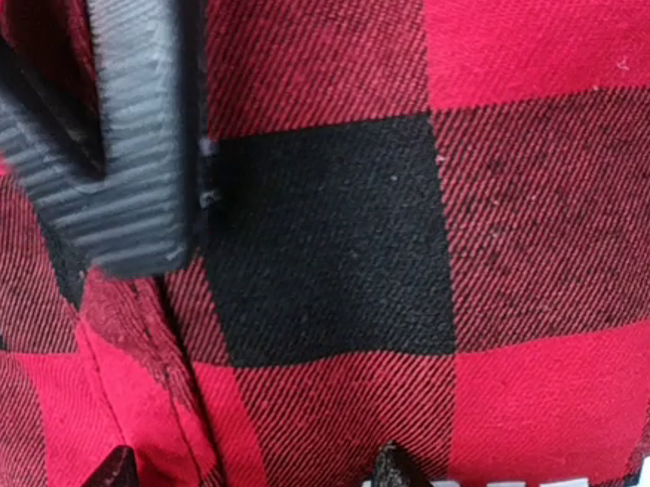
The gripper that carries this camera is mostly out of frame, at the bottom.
Input: What is the depth gap between the gripper fingertips and the cloth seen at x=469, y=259, along the approach direction only (cm)?
Output: 0.6
Input: how far is the cloth off the gripper centerline, left or right (cm)?
Output: 3.5 to the right
